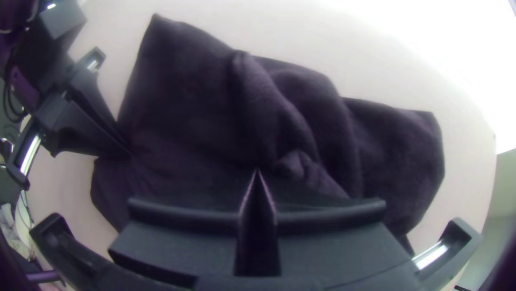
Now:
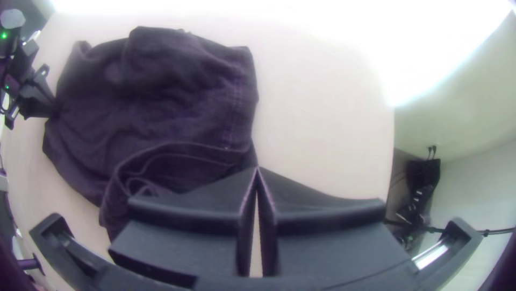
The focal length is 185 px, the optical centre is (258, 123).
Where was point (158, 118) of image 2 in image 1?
hidden
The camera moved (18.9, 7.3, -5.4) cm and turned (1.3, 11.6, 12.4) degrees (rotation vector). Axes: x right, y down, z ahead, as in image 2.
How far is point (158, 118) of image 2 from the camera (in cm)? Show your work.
In image 1: hidden, so can't triangulate
Depth by eye ≈ 17.4 cm
